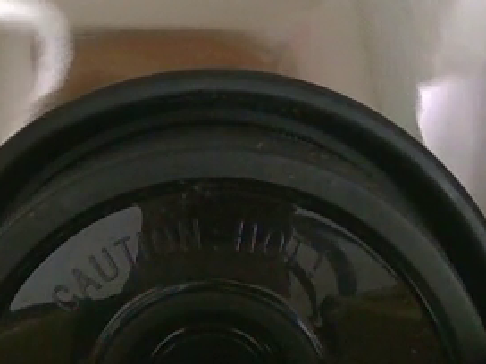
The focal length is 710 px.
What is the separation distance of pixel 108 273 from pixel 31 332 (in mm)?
11

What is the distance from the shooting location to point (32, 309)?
0.081 m

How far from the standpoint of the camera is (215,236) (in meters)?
0.082

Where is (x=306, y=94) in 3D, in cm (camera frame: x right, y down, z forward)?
(0.8, -1.2, 9.5)

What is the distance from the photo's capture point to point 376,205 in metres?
0.084

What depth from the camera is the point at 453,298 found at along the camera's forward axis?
8.5cm

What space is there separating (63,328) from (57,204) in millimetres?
14

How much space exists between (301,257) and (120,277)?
0.069ft

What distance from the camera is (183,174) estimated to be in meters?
0.082

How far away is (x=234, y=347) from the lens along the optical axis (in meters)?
0.084

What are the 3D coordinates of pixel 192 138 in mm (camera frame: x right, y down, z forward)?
(-6, -5, 86)

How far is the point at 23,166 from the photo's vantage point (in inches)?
3.72

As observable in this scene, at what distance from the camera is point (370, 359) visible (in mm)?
85

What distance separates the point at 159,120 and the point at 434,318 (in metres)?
0.043
